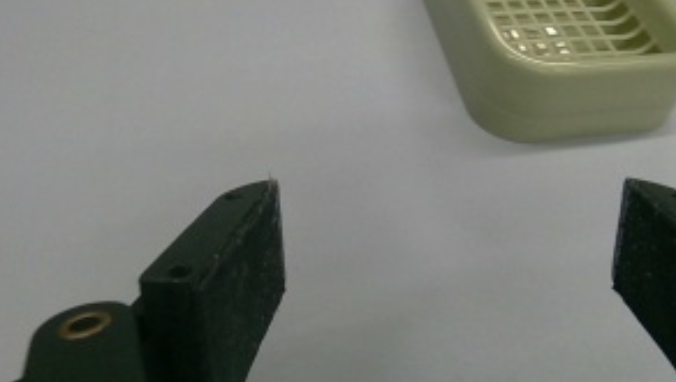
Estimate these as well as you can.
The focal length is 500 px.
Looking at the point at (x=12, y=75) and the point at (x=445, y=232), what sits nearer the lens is the point at (x=445, y=232).
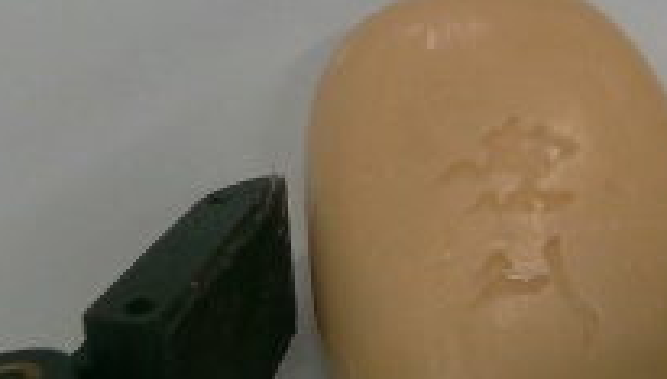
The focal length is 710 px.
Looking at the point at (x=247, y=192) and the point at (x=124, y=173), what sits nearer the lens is the point at (x=247, y=192).
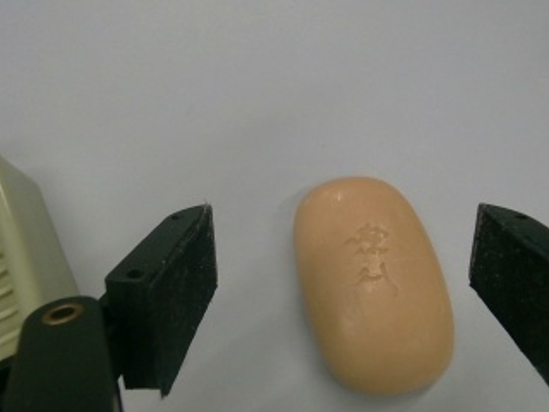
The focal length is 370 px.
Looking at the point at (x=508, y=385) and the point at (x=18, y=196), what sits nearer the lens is the point at (x=508, y=385).
